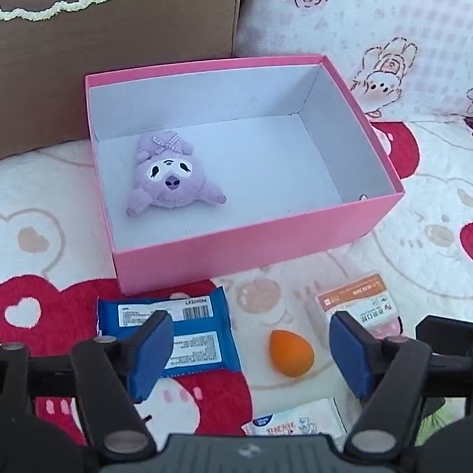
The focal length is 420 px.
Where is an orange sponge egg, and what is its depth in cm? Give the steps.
Pixel: (292, 355)
Endpoints: (270, 353), (314, 353)
Size in pixels = 314 − 270 = 44 px
Real size ≈ 4.2 cm
Distance from the camera = focal length × real size ÷ size in pixels = 420 × 4.2 ÷ 44 = 40.1 cm
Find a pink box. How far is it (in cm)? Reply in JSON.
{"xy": [279, 131], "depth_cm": 54.6}
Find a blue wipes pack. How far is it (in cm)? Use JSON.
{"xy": [204, 342], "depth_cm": 37.7}
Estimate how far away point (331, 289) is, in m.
0.46
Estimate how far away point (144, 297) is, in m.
0.41
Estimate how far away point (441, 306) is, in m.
0.47
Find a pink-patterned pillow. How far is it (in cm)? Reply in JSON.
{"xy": [445, 9], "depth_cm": 47.5}
